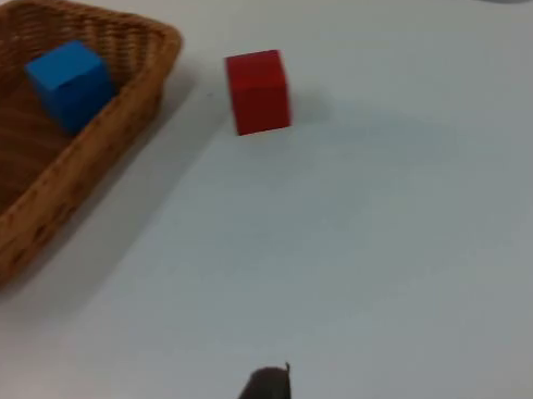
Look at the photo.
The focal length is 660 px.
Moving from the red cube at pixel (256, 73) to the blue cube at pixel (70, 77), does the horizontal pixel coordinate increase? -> no
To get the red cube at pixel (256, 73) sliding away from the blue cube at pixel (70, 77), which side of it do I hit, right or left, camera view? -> left
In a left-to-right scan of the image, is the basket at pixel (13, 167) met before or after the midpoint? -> before
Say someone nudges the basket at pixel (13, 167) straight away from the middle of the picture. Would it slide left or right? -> left
